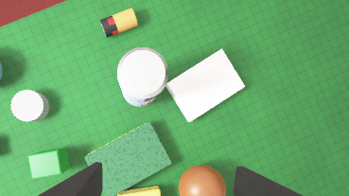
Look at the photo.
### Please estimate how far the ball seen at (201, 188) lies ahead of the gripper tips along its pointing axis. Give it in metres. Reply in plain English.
The along-axis distance from the fingertips to the ball seen at (201, 188) works out to 0.167 metres.

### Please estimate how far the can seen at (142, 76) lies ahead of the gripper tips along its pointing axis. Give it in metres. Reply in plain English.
The along-axis distance from the fingertips to the can seen at (142, 76) works out to 0.128 metres.

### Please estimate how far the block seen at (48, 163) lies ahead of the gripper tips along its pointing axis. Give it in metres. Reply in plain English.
The along-axis distance from the fingertips to the block seen at (48, 163) works out to 0.176 metres.

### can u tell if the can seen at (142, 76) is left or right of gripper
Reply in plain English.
Aligning the TCP with the can seen at (142, 76) requires a shift to the left.

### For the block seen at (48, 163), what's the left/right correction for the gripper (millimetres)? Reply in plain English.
The sideways correction needed to align the end effector with the block seen at (48, 163) is 147 millimetres to the left.

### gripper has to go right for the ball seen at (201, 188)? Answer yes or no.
yes

